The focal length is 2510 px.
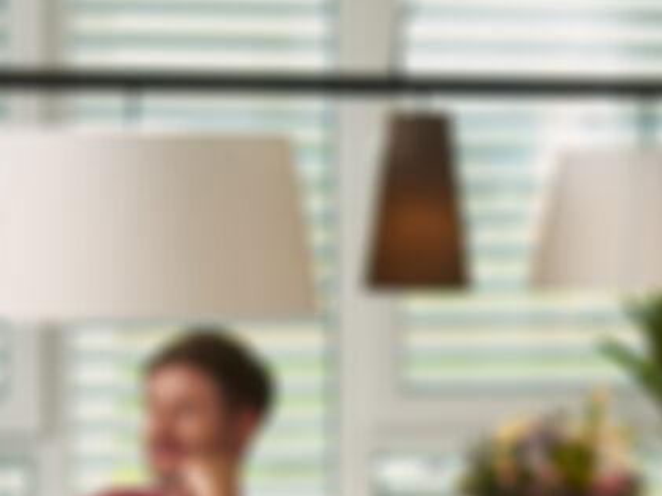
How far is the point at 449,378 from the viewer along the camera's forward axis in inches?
148

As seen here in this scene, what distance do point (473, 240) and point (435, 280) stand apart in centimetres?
100

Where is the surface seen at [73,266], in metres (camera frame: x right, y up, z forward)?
(-0.24, -0.02, 2.41)

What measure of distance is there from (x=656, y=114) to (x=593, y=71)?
0.12 m

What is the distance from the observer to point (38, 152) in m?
2.45

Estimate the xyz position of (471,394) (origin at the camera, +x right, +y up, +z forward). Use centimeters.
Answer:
(21, -22, 377)

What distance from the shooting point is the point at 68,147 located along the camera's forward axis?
2.44 meters

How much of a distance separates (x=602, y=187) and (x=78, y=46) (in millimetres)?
1200

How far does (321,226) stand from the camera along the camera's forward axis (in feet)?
12.3

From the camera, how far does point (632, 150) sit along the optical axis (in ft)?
9.00

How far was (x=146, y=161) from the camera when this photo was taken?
242cm

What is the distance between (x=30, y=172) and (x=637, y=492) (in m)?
0.77

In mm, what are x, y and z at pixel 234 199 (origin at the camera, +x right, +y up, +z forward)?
(-91, 46, 2443)

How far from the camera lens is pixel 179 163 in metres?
2.42

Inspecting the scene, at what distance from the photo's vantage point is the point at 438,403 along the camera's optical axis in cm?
376

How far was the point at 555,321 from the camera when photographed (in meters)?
3.76
